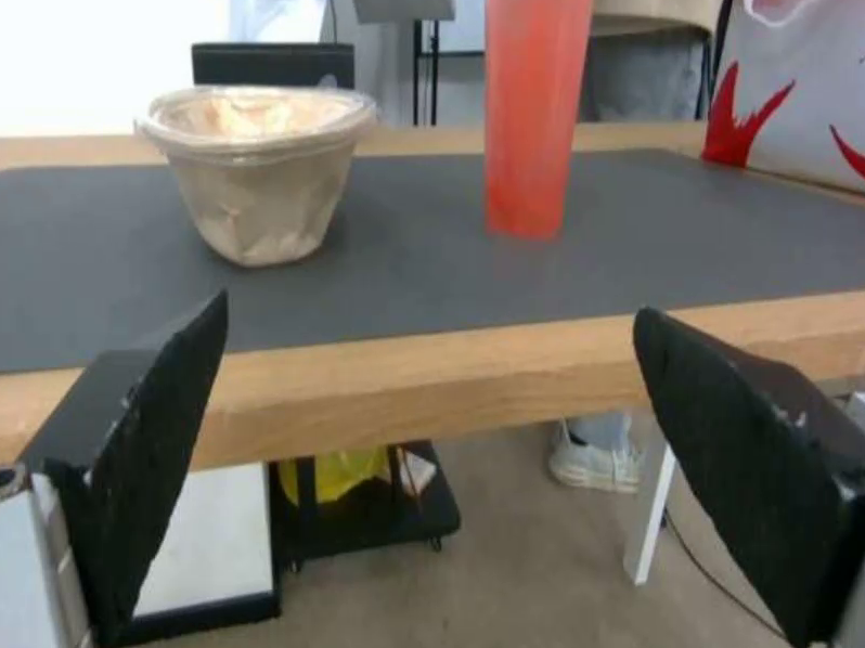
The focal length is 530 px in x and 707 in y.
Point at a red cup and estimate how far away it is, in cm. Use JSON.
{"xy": [532, 85], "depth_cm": 33.0}
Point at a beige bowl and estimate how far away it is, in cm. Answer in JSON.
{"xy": [256, 182], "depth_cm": 27.2}
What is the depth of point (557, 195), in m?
0.362
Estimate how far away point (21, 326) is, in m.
0.257
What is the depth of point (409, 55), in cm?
271.7
